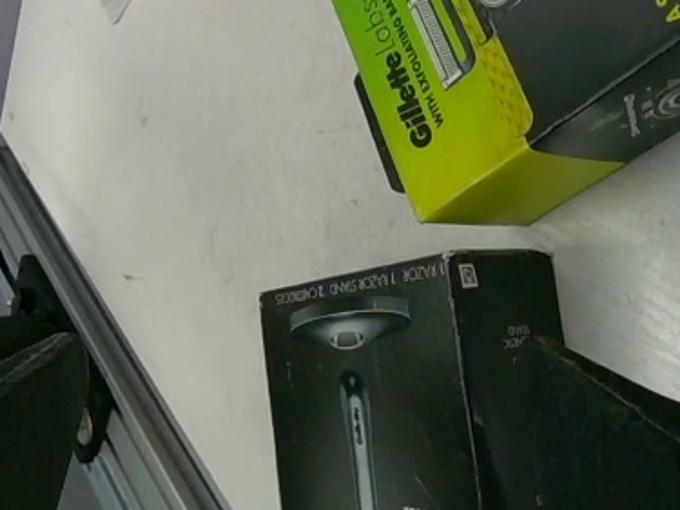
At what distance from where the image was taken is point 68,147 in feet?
1.841

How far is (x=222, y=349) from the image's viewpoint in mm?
397

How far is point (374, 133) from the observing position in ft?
0.836

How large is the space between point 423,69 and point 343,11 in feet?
0.141

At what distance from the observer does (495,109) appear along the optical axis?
19.8cm

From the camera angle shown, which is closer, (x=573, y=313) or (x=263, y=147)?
(x=573, y=313)

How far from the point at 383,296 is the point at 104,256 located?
1.113 feet

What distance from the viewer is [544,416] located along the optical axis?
0.132 meters

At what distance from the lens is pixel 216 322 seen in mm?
400

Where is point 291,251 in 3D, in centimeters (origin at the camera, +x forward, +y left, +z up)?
(35.0, 2.4, 0.2)

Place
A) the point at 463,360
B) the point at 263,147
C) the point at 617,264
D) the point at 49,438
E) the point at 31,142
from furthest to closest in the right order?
the point at 31,142
the point at 263,147
the point at 617,264
the point at 463,360
the point at 49,438

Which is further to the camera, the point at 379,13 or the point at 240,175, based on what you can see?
the point at 240,175

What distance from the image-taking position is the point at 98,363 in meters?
0.514

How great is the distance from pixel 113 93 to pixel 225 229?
177mm

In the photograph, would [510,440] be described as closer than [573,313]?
Yes

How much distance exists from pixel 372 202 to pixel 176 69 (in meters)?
0.190

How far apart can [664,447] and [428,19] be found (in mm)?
159

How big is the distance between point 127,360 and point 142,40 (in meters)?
0.221

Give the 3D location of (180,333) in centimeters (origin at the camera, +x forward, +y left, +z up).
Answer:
(43.1, 9.7, -4.7)

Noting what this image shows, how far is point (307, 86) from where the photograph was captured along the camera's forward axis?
340mm

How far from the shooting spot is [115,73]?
1.631 feet

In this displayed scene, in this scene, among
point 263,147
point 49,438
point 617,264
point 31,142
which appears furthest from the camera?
point 31,142

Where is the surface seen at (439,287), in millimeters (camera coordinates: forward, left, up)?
(211, -29, -10)
